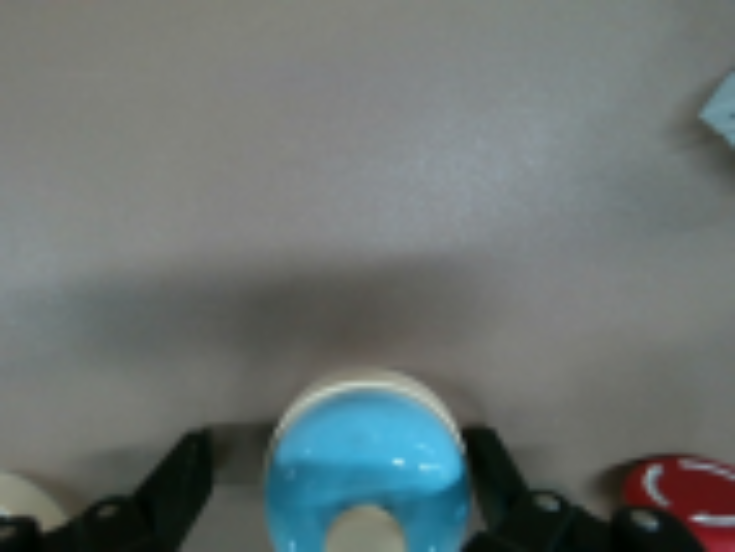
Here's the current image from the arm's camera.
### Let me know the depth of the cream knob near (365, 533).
0.106 m

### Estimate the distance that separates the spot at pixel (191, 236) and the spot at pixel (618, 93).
0.140 m

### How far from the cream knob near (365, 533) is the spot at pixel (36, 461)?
0.117 m

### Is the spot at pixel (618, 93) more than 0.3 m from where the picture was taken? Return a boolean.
False

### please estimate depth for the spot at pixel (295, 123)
0.137 m

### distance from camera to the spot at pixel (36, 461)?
0.146 m

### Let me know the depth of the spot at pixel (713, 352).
0.141 m

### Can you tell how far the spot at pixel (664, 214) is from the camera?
0.138 m

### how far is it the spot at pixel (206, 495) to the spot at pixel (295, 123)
0.123 m

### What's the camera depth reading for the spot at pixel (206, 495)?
0.144 m

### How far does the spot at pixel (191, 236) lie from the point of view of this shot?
0.140 m

